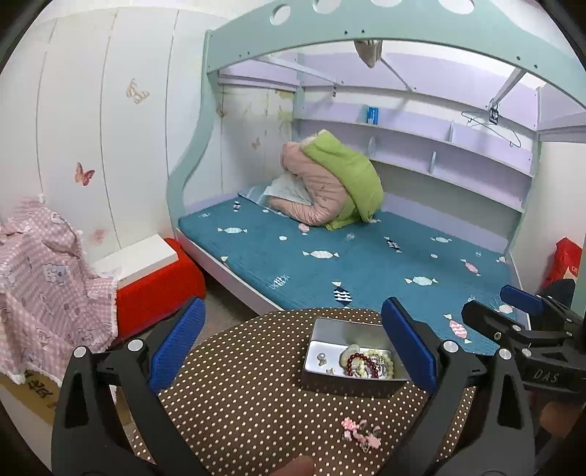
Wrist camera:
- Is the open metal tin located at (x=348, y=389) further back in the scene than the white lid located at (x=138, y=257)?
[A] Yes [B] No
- B
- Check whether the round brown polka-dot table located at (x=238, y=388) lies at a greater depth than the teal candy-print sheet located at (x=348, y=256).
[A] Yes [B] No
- B
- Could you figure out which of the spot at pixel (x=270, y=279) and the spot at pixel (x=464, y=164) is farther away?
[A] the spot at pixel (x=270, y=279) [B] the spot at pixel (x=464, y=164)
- B
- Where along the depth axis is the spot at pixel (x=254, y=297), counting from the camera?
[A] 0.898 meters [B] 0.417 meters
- A
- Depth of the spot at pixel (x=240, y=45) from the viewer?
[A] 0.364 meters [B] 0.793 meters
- B
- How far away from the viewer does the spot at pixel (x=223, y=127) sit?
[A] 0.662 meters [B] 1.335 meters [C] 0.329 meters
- B
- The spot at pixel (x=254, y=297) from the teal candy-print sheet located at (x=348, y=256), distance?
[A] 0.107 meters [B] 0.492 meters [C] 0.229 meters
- B
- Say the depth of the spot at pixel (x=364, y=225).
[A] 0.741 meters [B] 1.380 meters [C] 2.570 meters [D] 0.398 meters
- B
